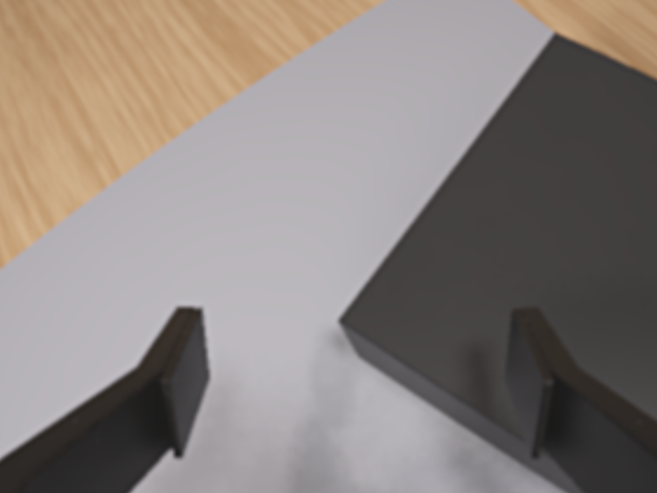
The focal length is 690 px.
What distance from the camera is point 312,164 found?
291mm

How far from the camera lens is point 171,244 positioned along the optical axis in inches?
11.34

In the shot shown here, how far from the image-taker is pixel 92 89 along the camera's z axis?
0.345 m

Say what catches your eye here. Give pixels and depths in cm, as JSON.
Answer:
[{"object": "box", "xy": [632, 269], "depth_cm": 19.9}]

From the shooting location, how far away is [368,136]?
29.1 centimetres

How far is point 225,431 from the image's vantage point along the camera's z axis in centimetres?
24.7

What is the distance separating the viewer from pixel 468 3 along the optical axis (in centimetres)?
31.5

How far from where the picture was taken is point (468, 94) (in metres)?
0.291
